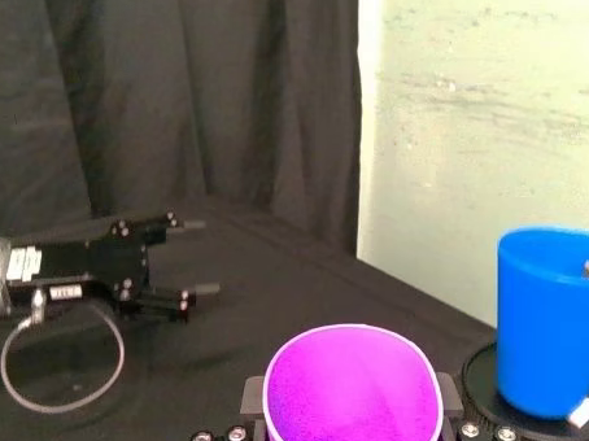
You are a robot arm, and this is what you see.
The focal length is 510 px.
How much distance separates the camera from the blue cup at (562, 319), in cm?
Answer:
21.9 centimeters
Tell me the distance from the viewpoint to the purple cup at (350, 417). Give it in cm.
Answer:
16.9 centimeters
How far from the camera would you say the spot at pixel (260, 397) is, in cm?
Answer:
14.9 centimeters
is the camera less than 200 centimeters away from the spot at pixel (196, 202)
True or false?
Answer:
true
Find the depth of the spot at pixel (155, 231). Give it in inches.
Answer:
17.3 inches
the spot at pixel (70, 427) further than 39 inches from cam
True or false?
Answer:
false
